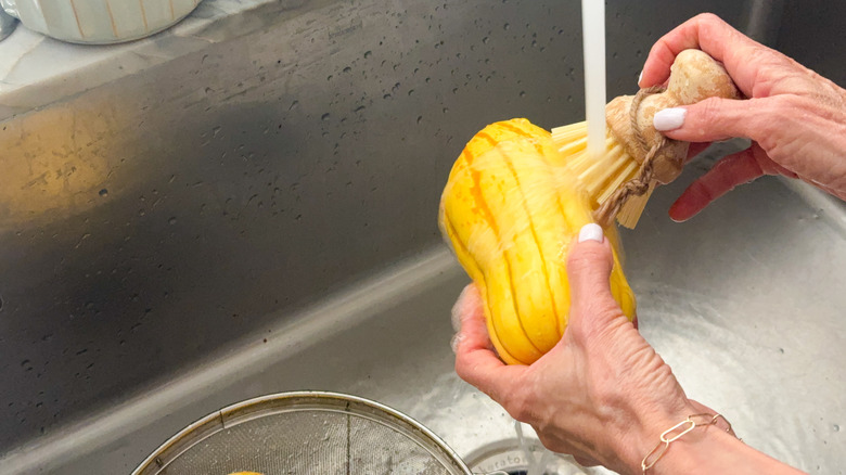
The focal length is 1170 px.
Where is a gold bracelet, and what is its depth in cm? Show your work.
Position in the image: (680, 432)
Opposite edges: (640, 462), (721, 414)
Size in the image = sqrt((721 - 640)^2 + (462 - 414)^2) = 94 px
Physical size ≈ 4.9 cm
Depth = focal length * physical size / size in the image = 1170 * 4.9 / 94 = 61.0 cm
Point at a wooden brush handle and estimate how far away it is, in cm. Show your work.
Position in the image: (678, 92)
Opposite edges: (628, 153), (715, 60)
Size in the image = sqrt((715 - 628)^2 + (153 - 60)^2) = 127 px
Physical size ≈ 7.6 cm
Depth = focal length * physical size / size in the image = 1170 * 7.6 / 127 = 70.0 cm
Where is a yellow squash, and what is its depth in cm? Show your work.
Position in the image: (521, 234)
Opposite edges: (497, 124), (545, 351)
Size in the image = sqrt((545 - 497)^2 + (351 - 124)^2) = 232 px
Physical size ≈ 14.3 cm
Depth = focal length * physical size / size in the image = 1170 * 14.3 / 232 = 72.1 cm
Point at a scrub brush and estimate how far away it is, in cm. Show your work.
Position in the image: (639, 139)
Opposite edges: (589, 197), (713, 59)
Size in the image = sqrt((713 - 589)^2 + (197 - 59)^2) = 186 px
Physical size ≈ 11.2 cm
Depth = focal length * physical size / size in the image = 1170 * 11.2 / 186 = 70.5 cm
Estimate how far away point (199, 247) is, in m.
0.900
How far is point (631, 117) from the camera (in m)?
0.700
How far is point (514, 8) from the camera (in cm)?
92.6
